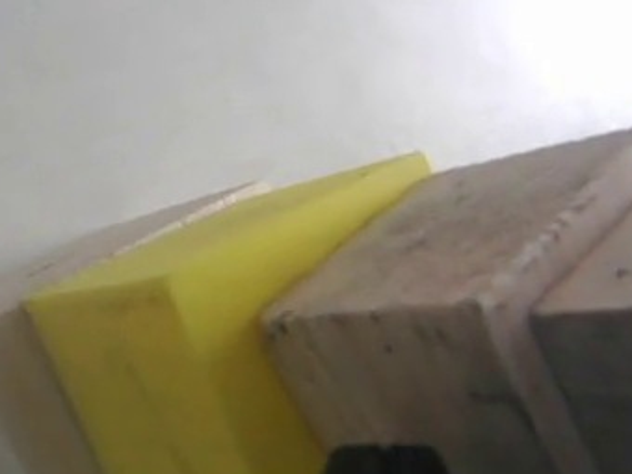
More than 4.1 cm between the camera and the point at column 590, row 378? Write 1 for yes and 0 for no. 1
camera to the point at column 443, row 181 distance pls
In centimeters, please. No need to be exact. ~16 cm
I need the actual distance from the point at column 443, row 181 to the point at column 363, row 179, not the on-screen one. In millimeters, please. ~14 mm
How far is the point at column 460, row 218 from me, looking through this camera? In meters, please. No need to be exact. ~0.13 m
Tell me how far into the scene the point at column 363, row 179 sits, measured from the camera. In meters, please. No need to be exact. ~0.16 m
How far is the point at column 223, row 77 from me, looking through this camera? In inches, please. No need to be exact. ~12 in
